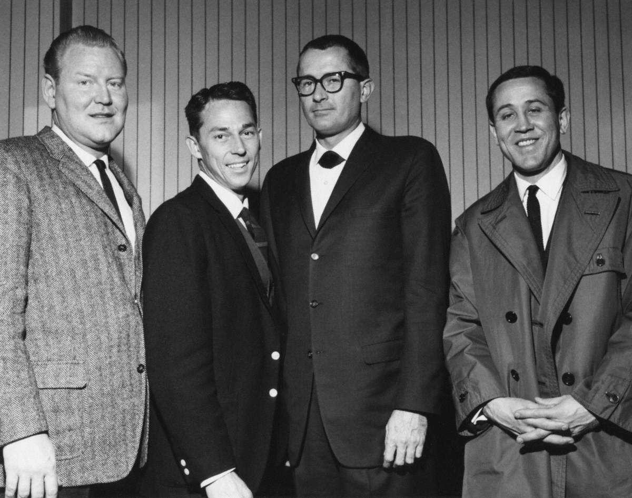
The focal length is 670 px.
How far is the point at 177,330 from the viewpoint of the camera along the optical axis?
2.26 m

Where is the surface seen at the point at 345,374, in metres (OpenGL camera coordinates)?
(0.11, -0.48, -2.58)

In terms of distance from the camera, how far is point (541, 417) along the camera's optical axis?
2.31 m

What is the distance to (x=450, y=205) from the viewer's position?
2768mm

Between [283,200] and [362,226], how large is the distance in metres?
0.44

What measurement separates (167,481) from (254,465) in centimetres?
31

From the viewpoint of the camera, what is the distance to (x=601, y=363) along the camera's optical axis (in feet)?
7.73

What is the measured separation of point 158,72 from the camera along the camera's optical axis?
400cm

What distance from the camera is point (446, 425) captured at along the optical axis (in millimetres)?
3965

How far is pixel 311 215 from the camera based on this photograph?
2.77m

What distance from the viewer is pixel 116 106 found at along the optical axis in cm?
255

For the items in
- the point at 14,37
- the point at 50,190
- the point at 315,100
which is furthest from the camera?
the point at 14,37

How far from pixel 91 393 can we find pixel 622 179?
207 cm

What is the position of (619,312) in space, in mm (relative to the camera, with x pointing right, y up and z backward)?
(1097, -230, -2430)

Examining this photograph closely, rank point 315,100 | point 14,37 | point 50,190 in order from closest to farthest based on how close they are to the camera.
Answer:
point 50,190, point 315,100, point 14,37

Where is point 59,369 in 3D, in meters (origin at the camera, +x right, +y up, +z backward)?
(-0.82, -0.38, -2.14)

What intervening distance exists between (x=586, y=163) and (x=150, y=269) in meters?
1.73

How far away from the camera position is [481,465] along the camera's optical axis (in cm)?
252

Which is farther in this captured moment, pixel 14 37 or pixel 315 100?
pixel 14 37

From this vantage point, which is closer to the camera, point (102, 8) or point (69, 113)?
point (69, 113)

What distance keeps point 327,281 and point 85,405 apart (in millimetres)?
991

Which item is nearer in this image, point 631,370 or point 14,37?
point 631,370

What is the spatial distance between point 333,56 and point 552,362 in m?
1.55
